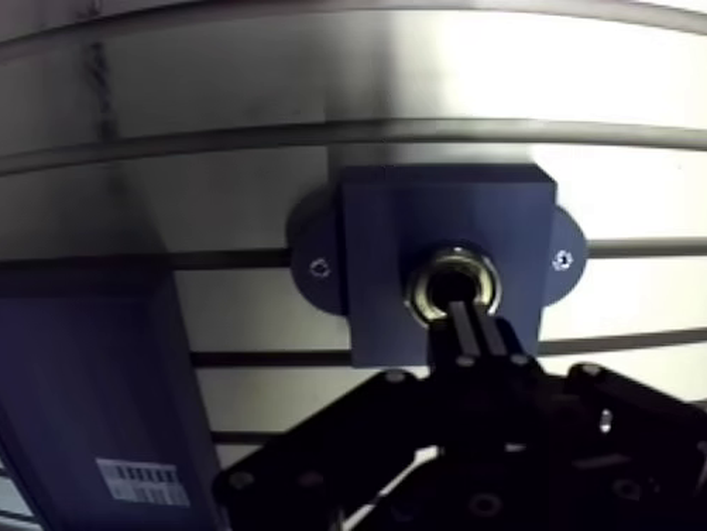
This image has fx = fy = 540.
**Question:** Give me the depth of the spot at pixel (229, 322). No need to be exact. Tell me briefly.
**Answer:** 9 inches.

**Question:** Which of the two, the bearing located at (435, 278) or the spot at pixel (274, 290), is further from the camera? Tell me briefly.
**Answer:** Probably the spot at pixel (274, 290).

**Question:** Depth reading at the dark blue housing located at (397, 233)? No need to be exact. Tell me briefly.
**Answer:** Roughly 7 inches.

